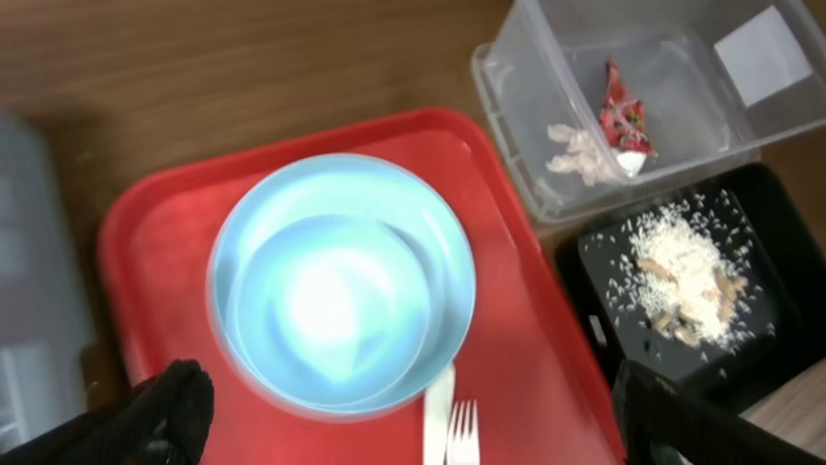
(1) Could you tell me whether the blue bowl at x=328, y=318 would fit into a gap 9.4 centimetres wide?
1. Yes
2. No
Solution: 2. No
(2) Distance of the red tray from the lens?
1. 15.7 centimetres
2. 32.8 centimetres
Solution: 2. 32.8 centimetres
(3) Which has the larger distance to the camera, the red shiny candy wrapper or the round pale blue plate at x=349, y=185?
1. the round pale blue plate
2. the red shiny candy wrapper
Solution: 2. the red shiny candy wrapper
